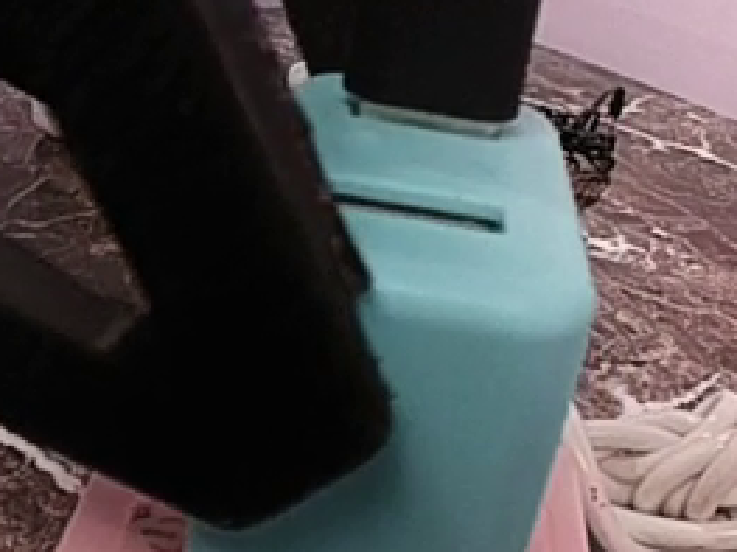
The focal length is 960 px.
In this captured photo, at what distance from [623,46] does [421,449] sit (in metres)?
0.665

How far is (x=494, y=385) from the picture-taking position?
6.3cm

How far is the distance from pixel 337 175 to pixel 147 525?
0.049 metres

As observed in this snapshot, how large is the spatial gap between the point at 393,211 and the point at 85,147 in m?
0.028

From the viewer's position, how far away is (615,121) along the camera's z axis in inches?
22.00

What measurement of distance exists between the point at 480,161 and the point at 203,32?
35 millimetres

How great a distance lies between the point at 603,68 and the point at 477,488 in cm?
63.8

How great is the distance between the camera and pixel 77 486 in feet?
0.807

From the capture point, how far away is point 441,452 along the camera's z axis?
6.6 cm

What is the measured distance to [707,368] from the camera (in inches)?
13.08

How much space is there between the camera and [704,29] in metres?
0.626

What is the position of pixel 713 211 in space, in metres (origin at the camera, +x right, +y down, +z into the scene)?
(0.172, -0.032, 0.459)

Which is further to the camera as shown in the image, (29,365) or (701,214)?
(701,214)

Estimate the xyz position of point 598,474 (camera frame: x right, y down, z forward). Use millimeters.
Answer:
(56, 48, 225)

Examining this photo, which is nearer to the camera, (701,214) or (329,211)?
(329,211)

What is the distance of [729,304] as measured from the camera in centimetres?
37.7

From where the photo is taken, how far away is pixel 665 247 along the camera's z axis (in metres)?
0.415

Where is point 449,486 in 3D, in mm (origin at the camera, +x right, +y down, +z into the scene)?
(6, 15, 67)

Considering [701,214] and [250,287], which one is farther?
[701,214]

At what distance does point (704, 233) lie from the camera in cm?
43.4
